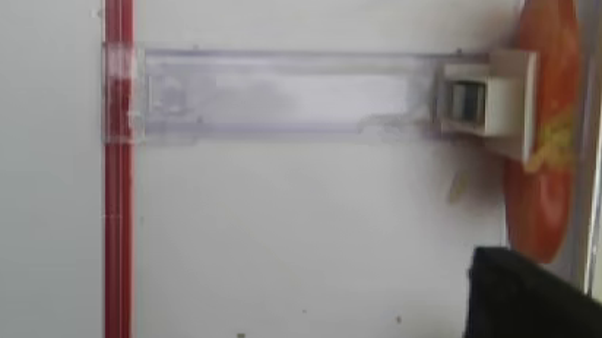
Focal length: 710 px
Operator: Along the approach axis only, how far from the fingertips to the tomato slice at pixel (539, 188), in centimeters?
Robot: approximately 11.1cm
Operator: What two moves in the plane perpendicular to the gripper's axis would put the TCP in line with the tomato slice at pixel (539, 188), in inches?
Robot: right 4.2in; down 1.3in
